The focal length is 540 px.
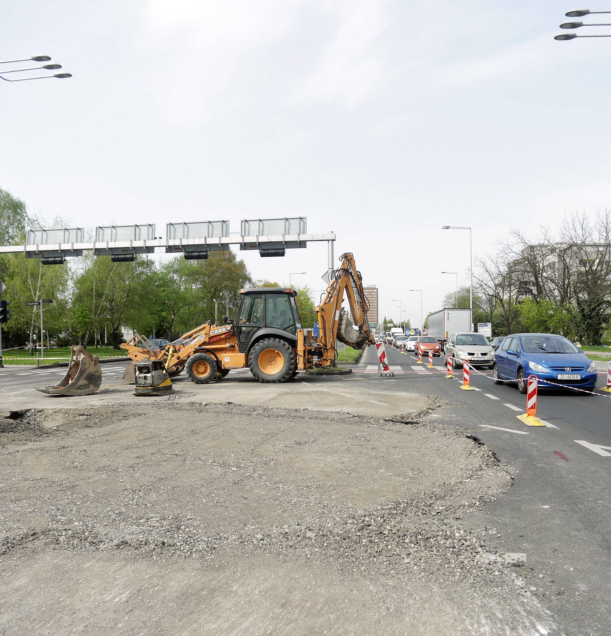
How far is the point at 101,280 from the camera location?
46.8 metres

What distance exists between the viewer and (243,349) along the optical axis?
679 inches

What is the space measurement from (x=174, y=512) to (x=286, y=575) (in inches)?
58.0

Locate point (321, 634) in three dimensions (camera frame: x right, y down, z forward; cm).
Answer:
(8, 156, 266)

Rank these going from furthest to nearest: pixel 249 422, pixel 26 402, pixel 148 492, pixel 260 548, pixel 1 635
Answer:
pixel 26 402 → pixel 249 422 → pixel 148 492 → pixel 260 548 → pixel 1 635

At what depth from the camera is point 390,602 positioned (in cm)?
296

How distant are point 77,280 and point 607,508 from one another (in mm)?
46709

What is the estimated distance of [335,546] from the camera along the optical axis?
146 inches

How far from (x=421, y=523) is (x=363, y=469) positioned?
1728mm

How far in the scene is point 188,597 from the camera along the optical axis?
118 inches

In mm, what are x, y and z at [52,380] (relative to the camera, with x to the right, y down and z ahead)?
(-9912, 2433, 21156)

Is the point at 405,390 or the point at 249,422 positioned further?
the point at 405,390

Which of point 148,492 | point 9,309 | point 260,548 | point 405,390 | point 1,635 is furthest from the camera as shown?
point 9,309

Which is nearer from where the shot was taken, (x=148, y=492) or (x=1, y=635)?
(x=1, y=635)

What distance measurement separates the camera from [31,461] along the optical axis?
20.8ft

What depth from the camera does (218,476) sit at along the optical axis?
5.59m

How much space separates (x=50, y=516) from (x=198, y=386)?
12240 mm

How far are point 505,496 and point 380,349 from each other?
52.8ft

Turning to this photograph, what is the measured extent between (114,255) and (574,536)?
2804 cm

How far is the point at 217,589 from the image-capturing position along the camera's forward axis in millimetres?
3113

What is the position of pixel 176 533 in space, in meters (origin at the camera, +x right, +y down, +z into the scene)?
(-0.94, 1.57, 3.94)

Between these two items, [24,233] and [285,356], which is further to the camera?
[24,233]

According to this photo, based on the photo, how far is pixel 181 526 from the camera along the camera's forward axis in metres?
4.09
